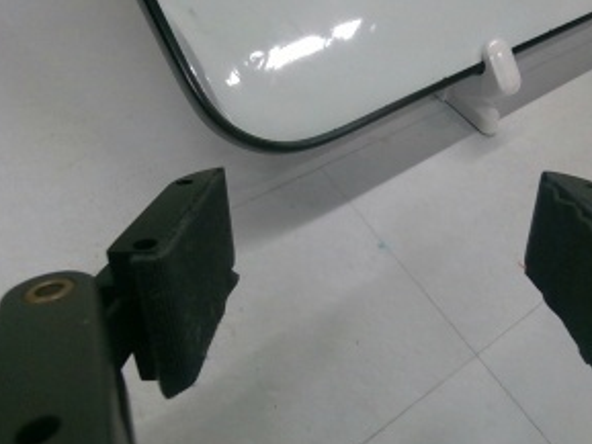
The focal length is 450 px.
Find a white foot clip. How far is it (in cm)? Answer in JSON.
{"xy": [474, 95], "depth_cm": 18.8}
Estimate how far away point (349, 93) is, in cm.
14.8
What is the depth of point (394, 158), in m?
0.186
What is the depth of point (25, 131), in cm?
17.3
